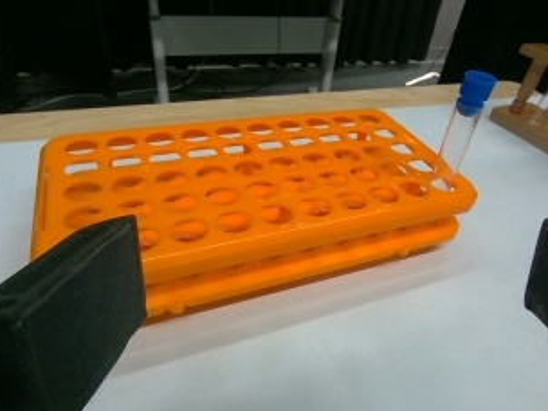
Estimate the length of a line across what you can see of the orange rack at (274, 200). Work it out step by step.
Physical size ≈ 24.1 cm
Opposite edges: (32, 233), (472, 190)
Apparent size = sqrt((472 - 32)^2 + (233 - 190)^2) = 442 px
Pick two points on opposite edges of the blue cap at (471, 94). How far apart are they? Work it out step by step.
Physical size ≈ 2.2 cm
Opposite edges: (463, 112), (482, 73)
Apparent size = sqrt((482 - 463)^2 + (112 - 73)^2) = 43 px
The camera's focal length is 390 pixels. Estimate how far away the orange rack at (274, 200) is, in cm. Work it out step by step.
Distance = focal length * physical size / apparent size = 390 * 24.1 / 442 = 21.3 cm
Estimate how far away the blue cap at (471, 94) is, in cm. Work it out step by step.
Distance = focal length * physical size / apparent size = 390 * 2.2 / 43 = 20.0 cm
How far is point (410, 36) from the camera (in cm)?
243.7
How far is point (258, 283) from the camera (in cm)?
20.8
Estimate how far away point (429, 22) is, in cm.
242.9
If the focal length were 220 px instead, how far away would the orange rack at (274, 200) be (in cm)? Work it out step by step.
Distance = focal length * physical size / apparent size = 220 * 24.1 / 442 = 12.0 cm
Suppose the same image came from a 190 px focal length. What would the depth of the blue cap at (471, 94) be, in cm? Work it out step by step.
Distance = focal length * physical size / apparent size = 190 * 2.2 / 43 = 9.7 cm
